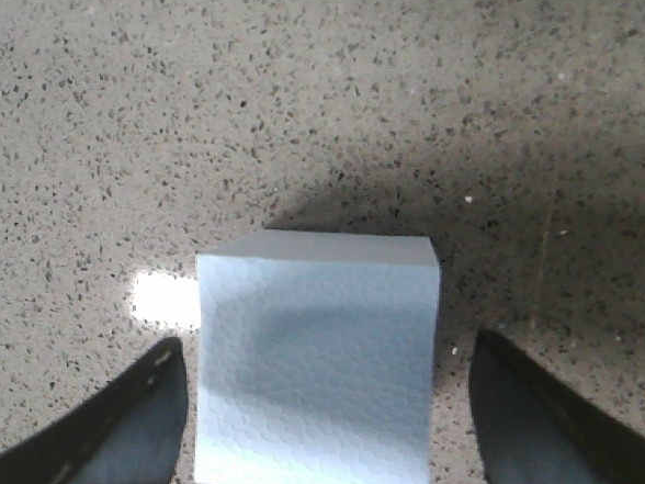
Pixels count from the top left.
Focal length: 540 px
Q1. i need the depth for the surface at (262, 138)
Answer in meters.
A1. 0.191 meters

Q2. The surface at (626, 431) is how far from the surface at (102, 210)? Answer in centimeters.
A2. 18.1 centimeters

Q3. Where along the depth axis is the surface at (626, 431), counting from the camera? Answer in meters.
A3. 0.079 meters

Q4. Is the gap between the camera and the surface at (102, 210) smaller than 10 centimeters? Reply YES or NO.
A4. NO

